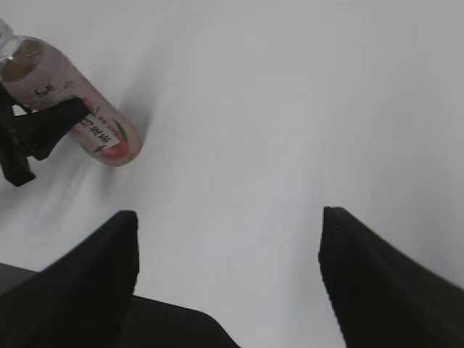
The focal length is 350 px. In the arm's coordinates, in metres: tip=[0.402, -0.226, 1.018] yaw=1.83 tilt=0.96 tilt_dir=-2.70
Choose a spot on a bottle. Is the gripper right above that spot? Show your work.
Bottle: at (39, 76)
Spot straight below the gripper: (292, 312)
Error right in the picture ≈ -0.191 m
Error up in the picture ≈ 0.186 m
Picture right, in the arm's axes = (cos(yaw), sin(yaw)) = (cos(1.83), sin(1.83)) = (-0.256, 0.967)
Picture up, in the arm's axes = (-sin(yaw), cos(yaw)) = (-0.967, -0.256)
Move = error right · picture right + error up · picture up = -0.191 · (-0.256, 0.967) + 0.186 · (-0.967, -0.256) = (-0.131, -0.232) m
Target = tip + move = (0.402, -0.226) + (-0.131, -0.232) = (0.271, -0.458) m
Length of the move = √((-0.131)² + (-0.232)²) = 0.266 m
Lined up (within 0.02 m)? 0.266 ≥ 0.02, so no
